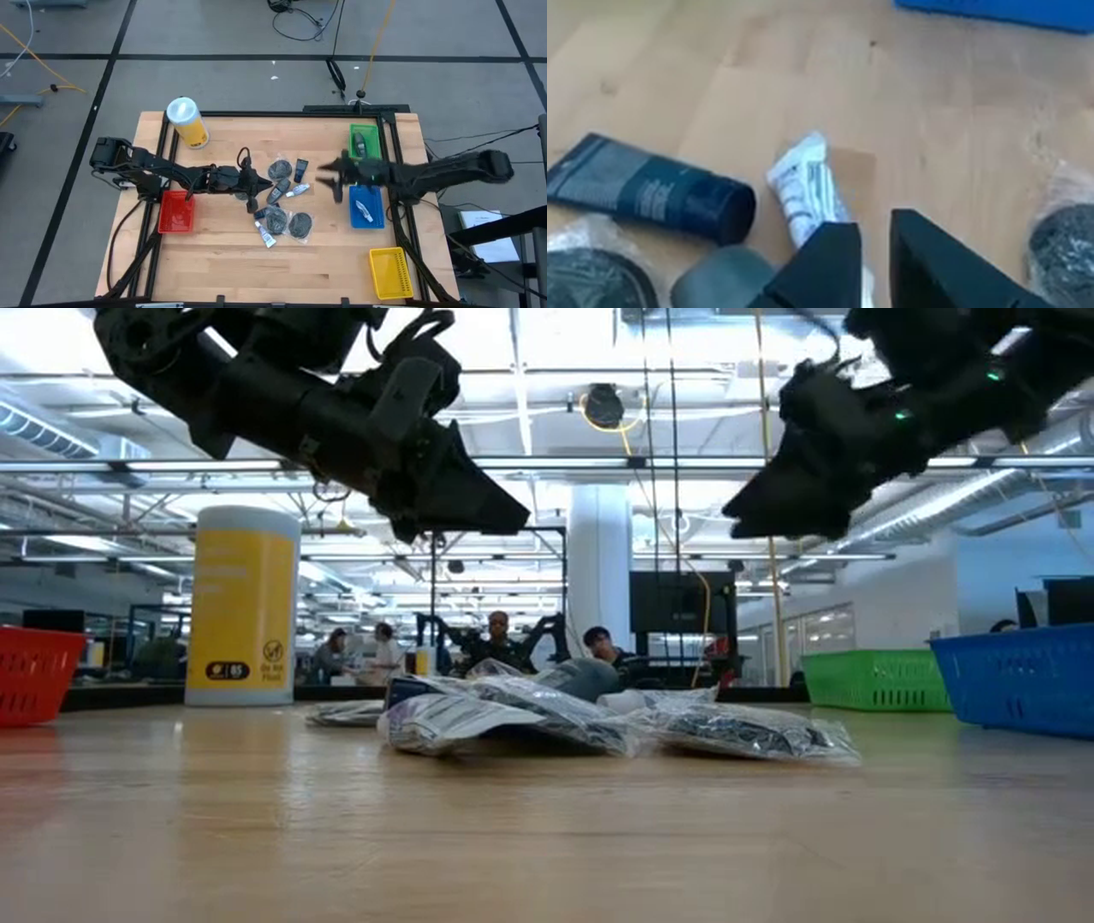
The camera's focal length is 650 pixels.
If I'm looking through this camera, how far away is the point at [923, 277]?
Approximately 0.084 metres
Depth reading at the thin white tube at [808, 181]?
Approximately 0.266 metres
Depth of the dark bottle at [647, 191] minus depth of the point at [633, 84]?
Approximately -0.079 metres
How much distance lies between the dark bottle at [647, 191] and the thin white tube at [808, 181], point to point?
Approximately 0.066 metres
